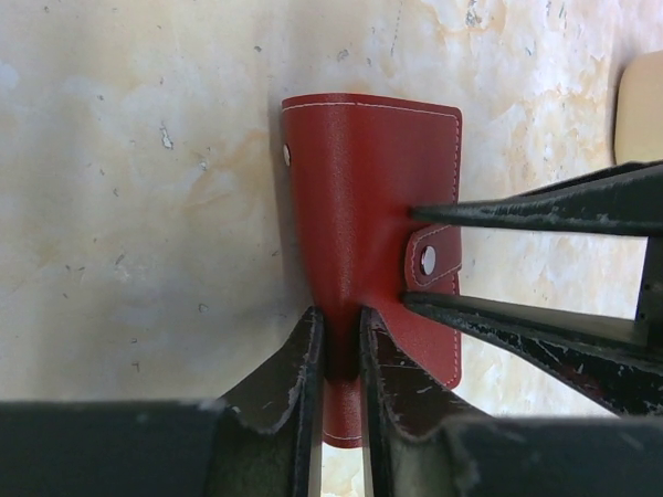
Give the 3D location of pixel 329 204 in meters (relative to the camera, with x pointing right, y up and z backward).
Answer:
(0.000, 0.012, -0.134)

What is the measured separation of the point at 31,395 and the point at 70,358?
0.011 metres

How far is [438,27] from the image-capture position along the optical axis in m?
0.198

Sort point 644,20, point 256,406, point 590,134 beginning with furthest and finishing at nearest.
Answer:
point 644,20 > point 590,134 > point 256,406

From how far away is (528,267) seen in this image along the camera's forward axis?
0.272m

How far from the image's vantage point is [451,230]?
168 millimetres

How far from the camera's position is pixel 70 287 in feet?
0.362

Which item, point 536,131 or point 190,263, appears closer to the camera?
point 190,263

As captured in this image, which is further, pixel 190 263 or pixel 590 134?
pixel 590 134

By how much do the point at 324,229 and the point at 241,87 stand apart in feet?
0.153

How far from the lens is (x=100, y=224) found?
0.372 feet

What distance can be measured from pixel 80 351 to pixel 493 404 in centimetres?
9.3

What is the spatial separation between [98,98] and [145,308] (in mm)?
52

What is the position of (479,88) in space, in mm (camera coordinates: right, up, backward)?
(69, 75, -222)

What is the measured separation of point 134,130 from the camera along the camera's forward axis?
117 mm

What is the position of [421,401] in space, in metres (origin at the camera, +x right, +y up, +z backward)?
(0.015, -0.026, -0.079)

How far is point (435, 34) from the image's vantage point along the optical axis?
0.647 feet

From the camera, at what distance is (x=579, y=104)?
30.6cm

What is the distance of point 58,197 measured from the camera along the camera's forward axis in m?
0.107

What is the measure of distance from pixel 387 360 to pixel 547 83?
0.237 m

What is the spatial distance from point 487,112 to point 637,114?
7.14 inches

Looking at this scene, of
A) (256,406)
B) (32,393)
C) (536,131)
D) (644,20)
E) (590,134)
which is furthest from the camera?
(644,20)
